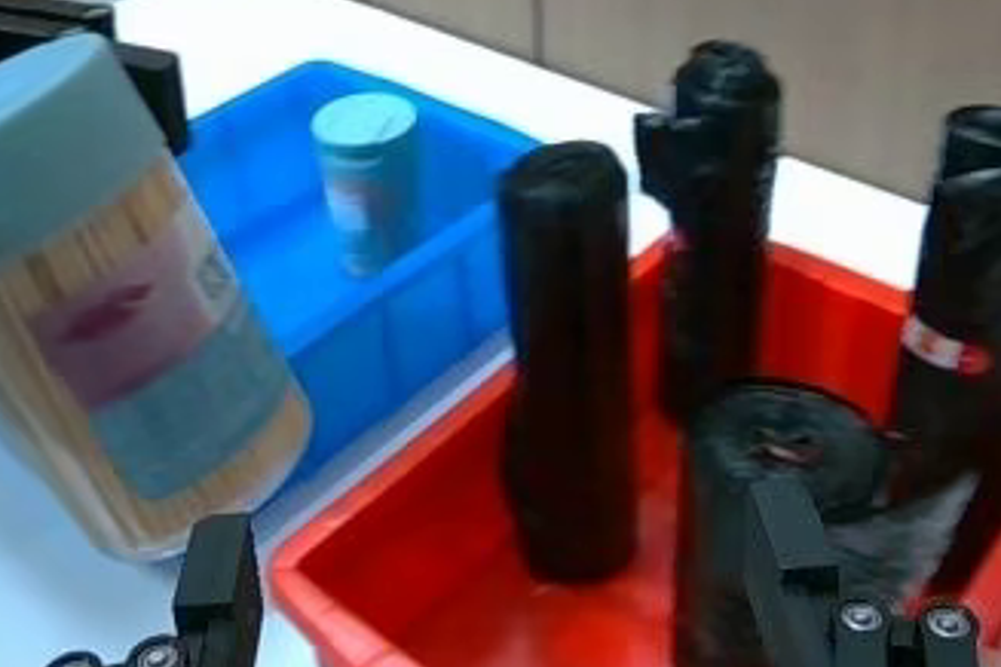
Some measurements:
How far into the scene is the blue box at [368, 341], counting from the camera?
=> 487 mm
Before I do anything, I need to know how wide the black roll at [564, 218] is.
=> 35 mm
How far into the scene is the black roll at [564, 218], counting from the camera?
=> 355 mm
